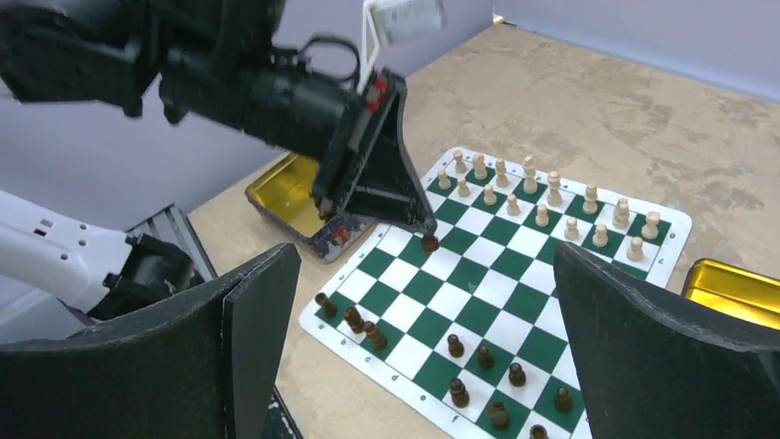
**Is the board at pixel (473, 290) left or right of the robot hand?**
right

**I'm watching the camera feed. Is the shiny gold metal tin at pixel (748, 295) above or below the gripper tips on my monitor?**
Below.

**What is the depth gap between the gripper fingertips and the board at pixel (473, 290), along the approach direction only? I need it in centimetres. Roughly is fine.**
15

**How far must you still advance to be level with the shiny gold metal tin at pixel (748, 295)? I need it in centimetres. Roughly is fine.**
10

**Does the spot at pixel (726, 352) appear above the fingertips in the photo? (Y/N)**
N.

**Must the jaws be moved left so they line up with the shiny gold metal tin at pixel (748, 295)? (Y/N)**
N.

